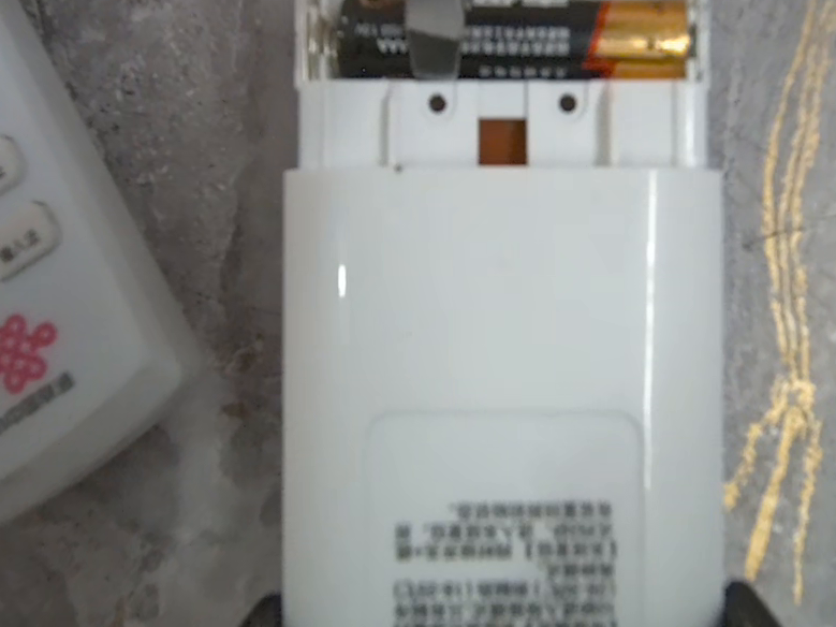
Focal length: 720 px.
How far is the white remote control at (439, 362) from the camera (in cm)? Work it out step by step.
Real size ≈ 5.2 cm
Opposite edges: (283, 362), (722, 362)
Size in the image = 722 − 283 = 439 px
Depth = focal length × real size ÷ size in the image = 720 × 5.2 ÷ 439 = 8.5 cm
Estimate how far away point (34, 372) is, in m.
0.10
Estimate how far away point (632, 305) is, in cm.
8.3
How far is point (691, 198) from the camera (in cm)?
8.5
